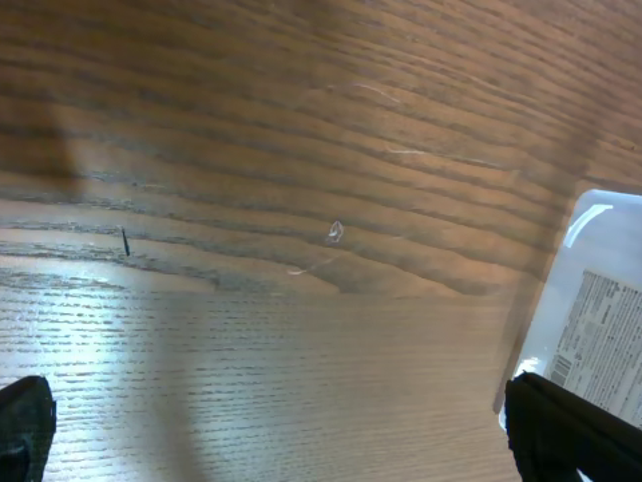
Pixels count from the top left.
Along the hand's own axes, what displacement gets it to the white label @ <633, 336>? 159 mm right, 57 mm down, 92 mm forward
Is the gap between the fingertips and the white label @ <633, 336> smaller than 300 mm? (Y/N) Y
